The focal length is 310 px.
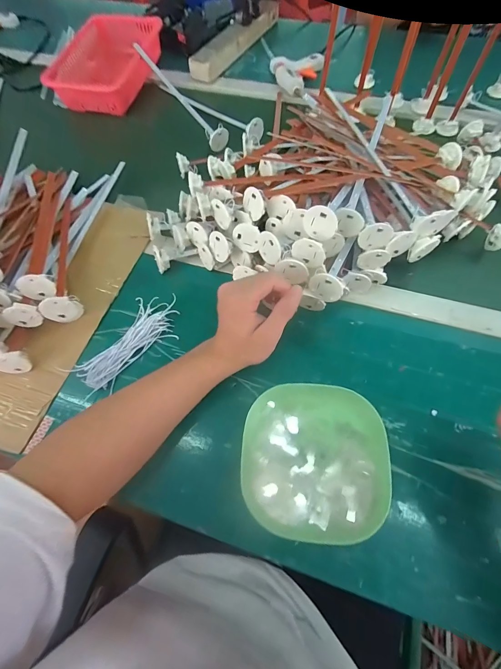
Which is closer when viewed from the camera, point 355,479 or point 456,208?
point 355,479

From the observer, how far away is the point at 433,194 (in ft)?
1.472

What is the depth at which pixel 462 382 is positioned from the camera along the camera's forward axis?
0.358m

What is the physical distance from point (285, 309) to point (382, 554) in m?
0.252

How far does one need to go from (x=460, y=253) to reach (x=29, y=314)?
58.8 centimetres

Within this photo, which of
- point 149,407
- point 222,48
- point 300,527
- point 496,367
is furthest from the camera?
point 222,48

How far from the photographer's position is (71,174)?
530 millimetres

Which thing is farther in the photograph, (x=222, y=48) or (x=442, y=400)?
(x=222, y=48)

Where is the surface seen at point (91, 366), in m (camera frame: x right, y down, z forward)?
(-0.193, 0.039, 0.378)

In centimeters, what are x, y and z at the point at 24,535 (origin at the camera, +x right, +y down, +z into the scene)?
(-16.1, 14.3, 22.2)

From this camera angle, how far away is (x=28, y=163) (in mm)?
528

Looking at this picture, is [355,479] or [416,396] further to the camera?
[416,396]

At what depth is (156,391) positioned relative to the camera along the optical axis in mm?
333

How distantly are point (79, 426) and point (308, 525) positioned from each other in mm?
236

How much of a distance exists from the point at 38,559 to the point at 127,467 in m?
0.098

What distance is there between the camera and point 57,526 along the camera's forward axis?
0.813 feet

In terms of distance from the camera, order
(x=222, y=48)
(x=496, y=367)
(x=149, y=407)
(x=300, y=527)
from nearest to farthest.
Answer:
(x=300, y=527), (x=149, y=407), (x=496, y=367), (x=222, y=48)

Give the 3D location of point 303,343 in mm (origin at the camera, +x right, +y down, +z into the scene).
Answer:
(66, 11, 394)

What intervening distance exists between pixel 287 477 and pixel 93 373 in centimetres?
25.2

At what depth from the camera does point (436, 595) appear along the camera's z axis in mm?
281

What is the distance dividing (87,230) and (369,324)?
432 mm

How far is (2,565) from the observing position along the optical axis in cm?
20.7

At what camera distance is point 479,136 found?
1.780 feet
